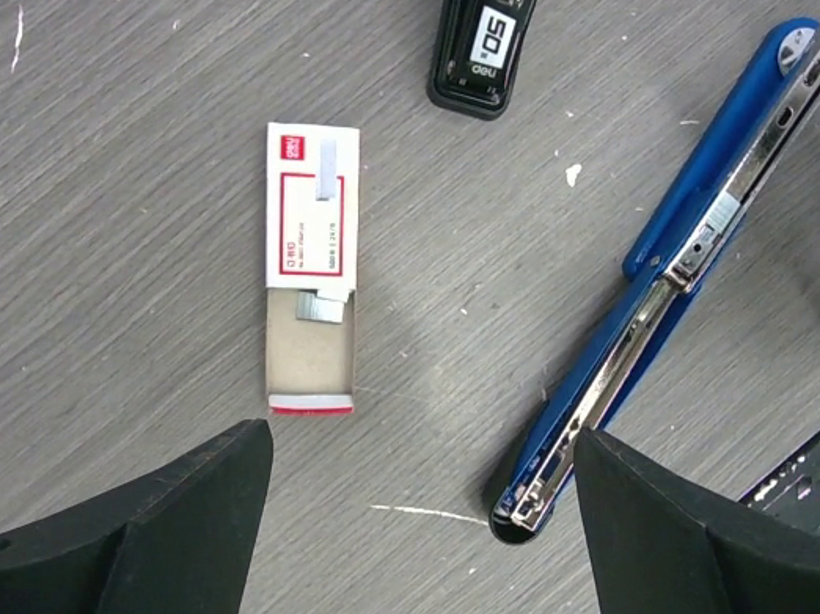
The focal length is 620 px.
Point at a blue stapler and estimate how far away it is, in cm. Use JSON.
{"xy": [800, 60], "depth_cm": 28.3}
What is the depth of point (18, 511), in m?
0.266
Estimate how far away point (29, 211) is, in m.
0.253
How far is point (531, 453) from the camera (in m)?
0.279
